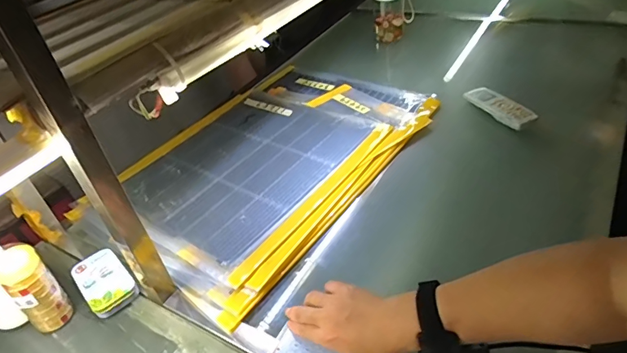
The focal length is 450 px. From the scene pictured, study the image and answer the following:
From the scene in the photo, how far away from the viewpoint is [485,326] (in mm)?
396

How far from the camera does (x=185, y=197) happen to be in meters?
0.778

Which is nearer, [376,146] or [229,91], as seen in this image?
[376,146]

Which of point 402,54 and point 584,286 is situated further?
point 402,54

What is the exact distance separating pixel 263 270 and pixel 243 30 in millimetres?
325

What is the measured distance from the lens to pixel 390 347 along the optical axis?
18.29 inches

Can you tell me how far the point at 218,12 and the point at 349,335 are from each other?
1.388 feet

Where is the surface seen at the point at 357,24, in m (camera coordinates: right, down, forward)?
(0.121, -0.415, 1.223)

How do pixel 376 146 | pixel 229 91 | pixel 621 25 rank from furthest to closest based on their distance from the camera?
pixel 229 91 > pixel 621 25 > pixel 376 146

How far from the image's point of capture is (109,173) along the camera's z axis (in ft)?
1.651

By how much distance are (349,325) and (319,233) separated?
23.6 cm

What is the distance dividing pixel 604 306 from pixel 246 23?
1.681 ft

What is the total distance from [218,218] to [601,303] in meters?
0.533

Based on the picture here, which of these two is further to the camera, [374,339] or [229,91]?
[229,91]

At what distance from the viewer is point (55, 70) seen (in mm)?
420

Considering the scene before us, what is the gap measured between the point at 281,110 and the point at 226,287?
44.9cm

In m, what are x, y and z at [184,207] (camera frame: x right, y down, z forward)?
(-0.217, 0.052, 0.749)

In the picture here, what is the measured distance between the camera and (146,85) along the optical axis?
1.712 ft

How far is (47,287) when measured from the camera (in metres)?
0.577

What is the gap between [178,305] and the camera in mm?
607

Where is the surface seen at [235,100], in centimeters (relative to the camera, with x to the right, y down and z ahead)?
(-17.9, -17.5, 102.7)

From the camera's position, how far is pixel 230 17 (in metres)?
0.587

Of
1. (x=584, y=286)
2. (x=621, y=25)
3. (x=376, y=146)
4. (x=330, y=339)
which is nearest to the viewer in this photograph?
(x=584, y=286)
